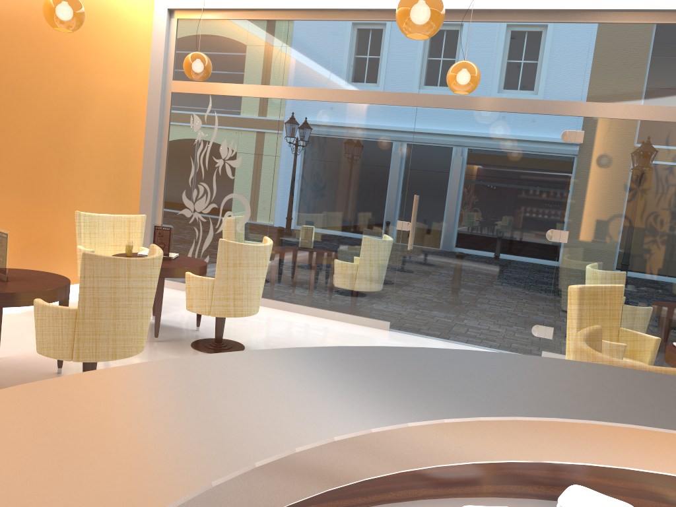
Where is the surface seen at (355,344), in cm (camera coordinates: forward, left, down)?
(586, -18, 92)

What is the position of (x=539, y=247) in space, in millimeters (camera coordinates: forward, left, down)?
(6012, -2071, -64)

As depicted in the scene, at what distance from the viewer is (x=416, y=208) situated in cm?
643

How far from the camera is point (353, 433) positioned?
1055mm

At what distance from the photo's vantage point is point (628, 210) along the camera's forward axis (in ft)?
18.7

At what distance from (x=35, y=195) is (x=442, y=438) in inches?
236

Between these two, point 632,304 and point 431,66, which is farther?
point 431,66

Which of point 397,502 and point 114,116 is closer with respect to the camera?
point 397,502

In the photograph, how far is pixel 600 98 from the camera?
5.73 metres

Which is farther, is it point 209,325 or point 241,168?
point 241,168

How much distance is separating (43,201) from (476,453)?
609 cm

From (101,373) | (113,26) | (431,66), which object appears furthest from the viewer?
(113,26)

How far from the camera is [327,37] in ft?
21.8

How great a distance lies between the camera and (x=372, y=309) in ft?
21.9

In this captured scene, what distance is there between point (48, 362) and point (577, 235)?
16.1 ft

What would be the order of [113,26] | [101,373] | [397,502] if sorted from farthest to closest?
[113,26] → [397,502] → [101,373]

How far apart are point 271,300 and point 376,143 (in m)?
2.25

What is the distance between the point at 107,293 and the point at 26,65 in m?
3.56

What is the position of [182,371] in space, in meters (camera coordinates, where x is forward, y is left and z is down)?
(1.27, 0.34, 0.26)

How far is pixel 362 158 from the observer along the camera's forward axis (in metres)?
6.61

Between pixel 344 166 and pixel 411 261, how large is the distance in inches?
52.6

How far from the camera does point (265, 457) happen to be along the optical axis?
92 cm

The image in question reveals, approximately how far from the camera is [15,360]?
4.35 metres
